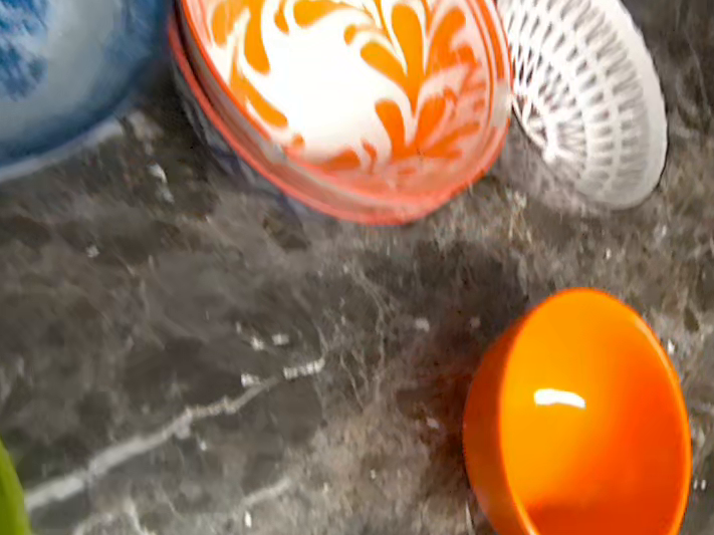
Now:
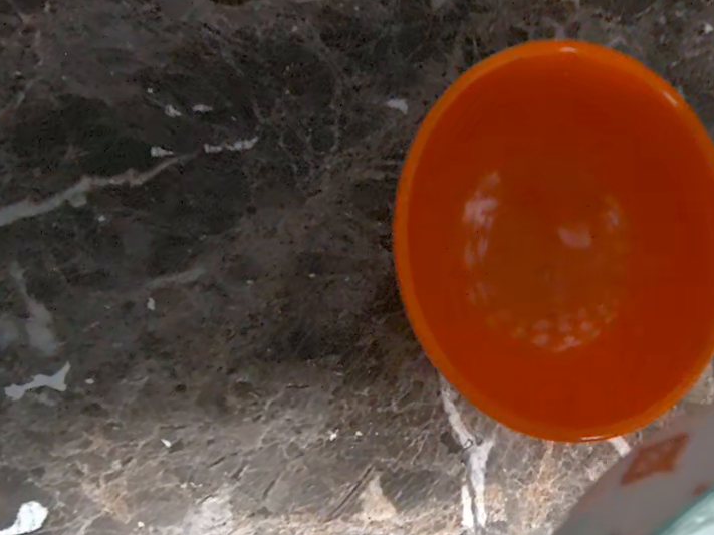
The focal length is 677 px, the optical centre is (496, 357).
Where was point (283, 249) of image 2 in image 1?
[350, 454]
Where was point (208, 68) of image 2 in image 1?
[283, 305]
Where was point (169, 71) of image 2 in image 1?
[252, 310]
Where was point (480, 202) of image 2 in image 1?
hidden
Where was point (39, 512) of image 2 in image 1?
out of view
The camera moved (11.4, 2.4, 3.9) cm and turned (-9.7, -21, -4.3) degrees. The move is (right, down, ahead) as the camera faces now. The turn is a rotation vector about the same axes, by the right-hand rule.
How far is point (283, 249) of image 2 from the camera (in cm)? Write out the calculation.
Same point in image 1: (350, 454)
Lens distortion: small
Corrected for the turn = (350, 454) rotated by (9.7, 21, 4.3) degrees = (599, 335)
Disparity in x = 599 − 283 = 316 px
Pixels from centre = 599 − 496 = 103 px
Depth = (focal length × move right − pixels from centre × move ahead) / disparity = (677 × 11.4 − 103 × 3.9) / 316 = (7717.8 − 401.7) / 316 = 7316.1 / 316 = 23.2 cm
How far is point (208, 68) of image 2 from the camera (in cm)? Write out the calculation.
Same point in image 1: (283, 305)
Lens distortion: small, but non-square pixels can throw off triangulation
Depth ≈ 22.3 cm
